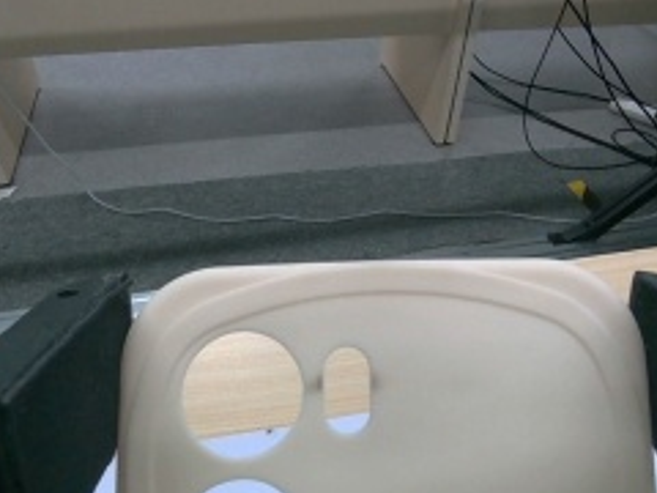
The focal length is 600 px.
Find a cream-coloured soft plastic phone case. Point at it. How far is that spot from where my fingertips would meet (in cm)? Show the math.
Where the fingertips would meet: pixel (378, 300), depth ≈ 11.4 cm
Cream-coloured soft plastic phone case: pixel (488, 486), depth ≈ 8.8 cm
Ahead = object depth - fingertip depth = 8.8 - 11.4 = -2.6 cm
Right of the fingertips ≈ 1.4 cm
Down from the fingertips ≈ 2.6 cm
Total distance = √(ahead² + right² + down²) = √((-2.6)² + 1.4² + 2.6²) = 3.9 cm
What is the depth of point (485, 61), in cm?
209.4
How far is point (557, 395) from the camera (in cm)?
8.8
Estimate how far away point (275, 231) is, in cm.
141.6
